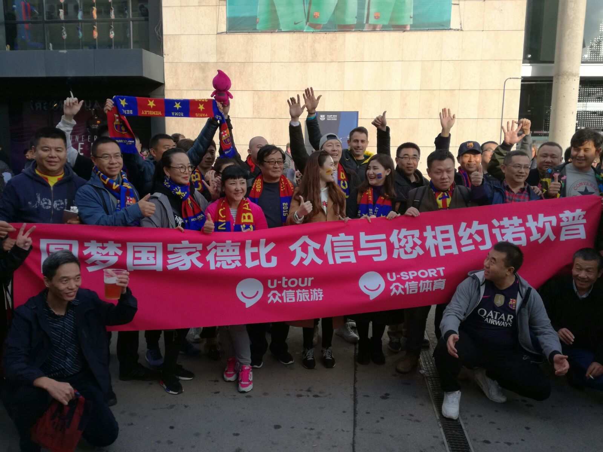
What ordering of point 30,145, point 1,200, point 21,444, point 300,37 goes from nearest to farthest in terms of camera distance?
point 21,444, point 1,200, point 30,145, point 300,37

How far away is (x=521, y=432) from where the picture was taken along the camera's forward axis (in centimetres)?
348

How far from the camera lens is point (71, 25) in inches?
549

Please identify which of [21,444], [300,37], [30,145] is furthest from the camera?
[300,37]

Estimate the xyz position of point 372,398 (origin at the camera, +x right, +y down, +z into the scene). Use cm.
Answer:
(54, 132, 393)

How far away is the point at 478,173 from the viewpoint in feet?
14.1

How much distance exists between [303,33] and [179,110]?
878 cm

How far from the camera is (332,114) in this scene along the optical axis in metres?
12.1

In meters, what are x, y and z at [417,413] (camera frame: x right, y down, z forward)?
(0.84, 1.35, 3.72)

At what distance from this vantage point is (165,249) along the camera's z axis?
13.0ft

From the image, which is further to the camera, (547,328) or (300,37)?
(300,37)

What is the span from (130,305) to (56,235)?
0.91 meters

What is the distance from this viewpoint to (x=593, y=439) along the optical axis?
340cm

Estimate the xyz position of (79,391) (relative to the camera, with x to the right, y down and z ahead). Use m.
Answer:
(-1.39, 1.04, 3.22)

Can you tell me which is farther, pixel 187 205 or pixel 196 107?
pixel 196 107

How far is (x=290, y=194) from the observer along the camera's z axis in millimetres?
4480

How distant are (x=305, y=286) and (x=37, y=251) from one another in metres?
2.01

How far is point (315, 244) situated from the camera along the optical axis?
4.18 metres

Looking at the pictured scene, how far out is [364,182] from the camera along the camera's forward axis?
4.55 metres

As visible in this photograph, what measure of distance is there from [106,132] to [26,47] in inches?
424

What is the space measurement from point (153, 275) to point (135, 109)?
1.72 m

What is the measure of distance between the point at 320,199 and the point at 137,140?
2.10m

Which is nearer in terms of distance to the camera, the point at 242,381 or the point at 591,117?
the point at 242,381
